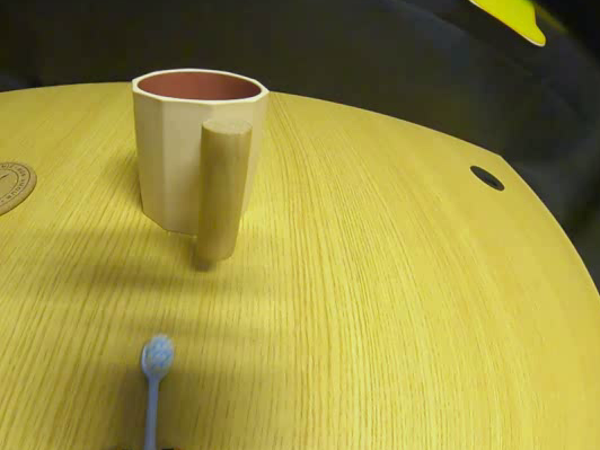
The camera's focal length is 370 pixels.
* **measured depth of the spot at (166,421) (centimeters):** 13
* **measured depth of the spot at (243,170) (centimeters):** 16
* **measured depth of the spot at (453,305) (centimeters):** 25
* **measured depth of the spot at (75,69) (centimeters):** 41
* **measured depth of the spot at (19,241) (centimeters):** 18
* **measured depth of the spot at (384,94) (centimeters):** 50
